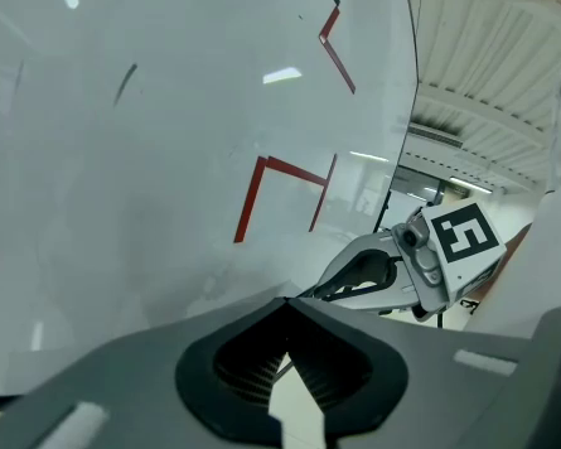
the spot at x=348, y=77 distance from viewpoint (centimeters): 20
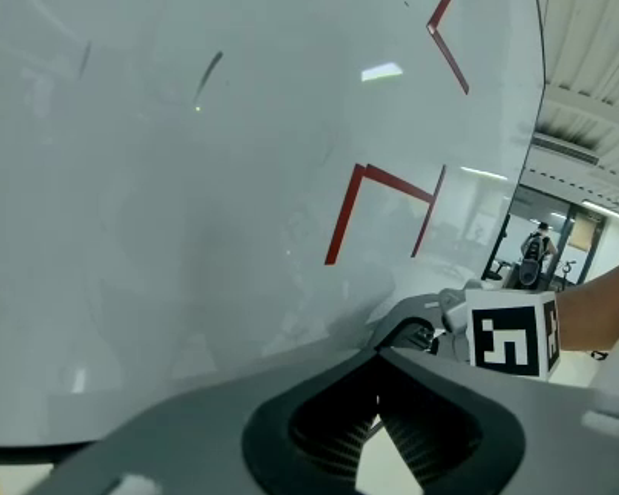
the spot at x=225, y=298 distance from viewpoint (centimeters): 14
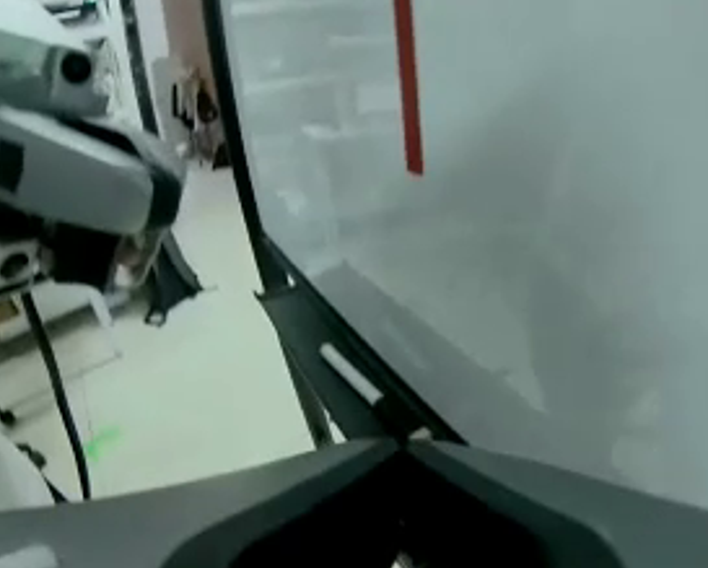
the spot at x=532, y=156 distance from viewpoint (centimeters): 9
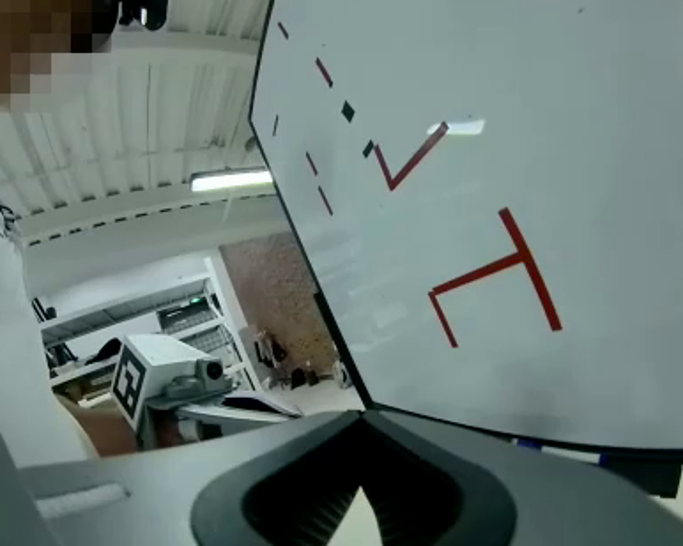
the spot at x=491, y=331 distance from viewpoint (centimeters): 26
